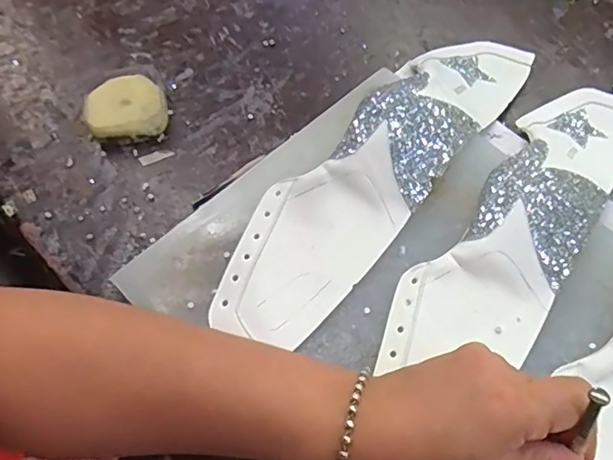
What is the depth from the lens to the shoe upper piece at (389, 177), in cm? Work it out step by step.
Edges: (477, 41), (231, 333)
Actual size across the view ≈ 29.9 cm
Size in the image = √((477 − 231)² + (333 − 41)²) = 382 px
Focal length ≈ 540 px
Depth = focal length × actual size ÷ size in the image = 540 × 29.9 ÷ 382 = 42.3 cm
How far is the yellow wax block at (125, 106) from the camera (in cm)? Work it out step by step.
Edges: (82, 109), (168, 109)
Actual size across the view ≈ 7.3 cm
Size in the image = 168 − 82 = 86 px
Depth = focal length × actual size ÷ size in the image = 540 × 7.3 ÷ 86 = 45.8 cm
